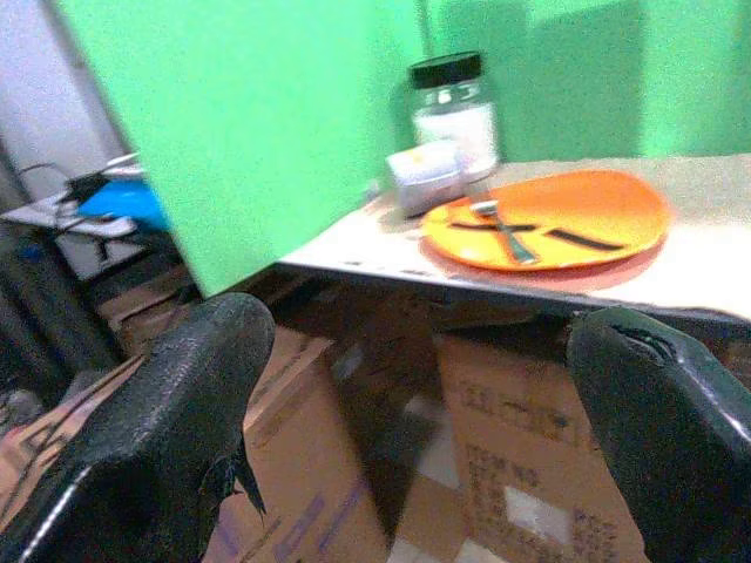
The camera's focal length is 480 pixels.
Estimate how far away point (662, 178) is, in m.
0.52
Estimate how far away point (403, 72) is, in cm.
64.3
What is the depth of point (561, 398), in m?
0.58
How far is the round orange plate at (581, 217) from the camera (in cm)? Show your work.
Real span ≈ 21.7 cm
Edge pixels: (430, 243), (666, 204)
Span in the image = √((666 − 430)² + (243 − 204)²) = 239 px
Distance from the camera = focal length × real span ÷ span in the image = 480 × 21.7 ÷ 239 = 43.6 cm
